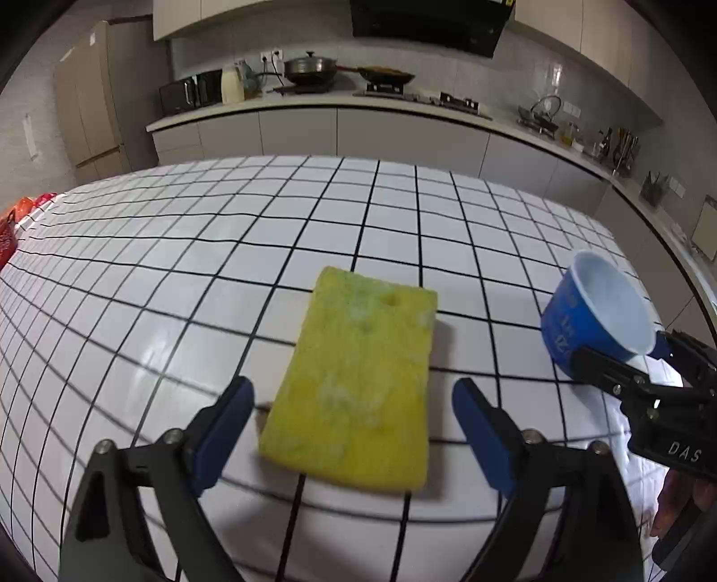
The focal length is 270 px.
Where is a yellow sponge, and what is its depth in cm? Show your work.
Pixel: (354, 381)
Edges: (288, 365), (427, 397)
Span in pixels = √((427 - 288)² + (397 - 365)²) = 143 px
Real span ≈ 6.1 cm
Depth = focal length · real span / span in pixels = 270 · 6.1 / 143 = 11.5 cm
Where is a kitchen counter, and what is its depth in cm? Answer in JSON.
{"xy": [345, 99], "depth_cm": 104.6}
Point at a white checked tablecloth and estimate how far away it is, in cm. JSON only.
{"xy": [224, 251], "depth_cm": 19.9}
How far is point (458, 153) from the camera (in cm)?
114.5
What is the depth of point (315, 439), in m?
0.097
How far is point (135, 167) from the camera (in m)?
1.214
